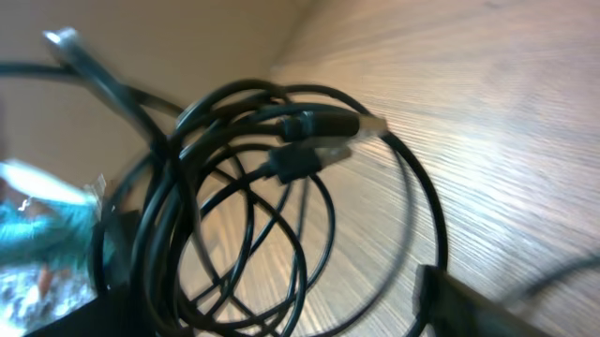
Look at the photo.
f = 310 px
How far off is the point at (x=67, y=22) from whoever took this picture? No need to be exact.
around 620 mm
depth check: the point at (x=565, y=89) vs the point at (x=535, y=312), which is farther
the point at (x=565, y=89)
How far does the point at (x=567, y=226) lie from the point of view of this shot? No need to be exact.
around 140 mm
